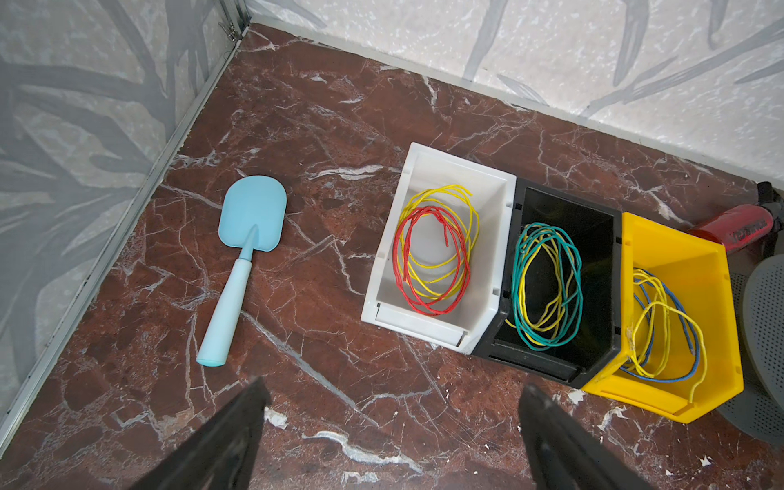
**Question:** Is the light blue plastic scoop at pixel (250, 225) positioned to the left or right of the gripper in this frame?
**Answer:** left

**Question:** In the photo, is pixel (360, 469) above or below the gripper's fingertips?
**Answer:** below

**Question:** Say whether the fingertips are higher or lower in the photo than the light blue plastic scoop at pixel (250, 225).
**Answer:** lower

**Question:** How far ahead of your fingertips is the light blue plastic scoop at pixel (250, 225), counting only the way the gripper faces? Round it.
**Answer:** 23 centimeters

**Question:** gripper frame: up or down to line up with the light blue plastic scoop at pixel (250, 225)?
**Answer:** down

